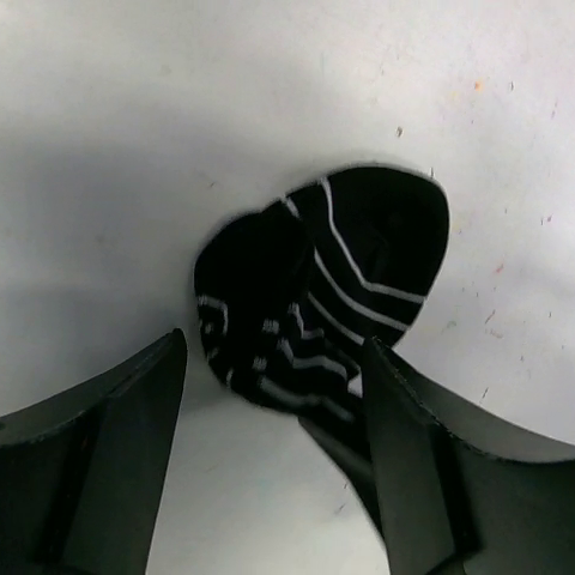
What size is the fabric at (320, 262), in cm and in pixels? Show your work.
True size ≈ 9.4 cm
Edges: (243, 397), (376, 167)
Size in pixels = √((376 − 243)² + (397 − 167)²) = 266 px
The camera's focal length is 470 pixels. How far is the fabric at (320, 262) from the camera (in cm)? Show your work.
Depth = focal length × true size ÷ size in pixels = 470 × 9.4 ÷ 266 = 16.6 cm
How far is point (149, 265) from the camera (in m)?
0.14
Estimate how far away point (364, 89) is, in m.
0.16
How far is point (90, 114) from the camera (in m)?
0.12
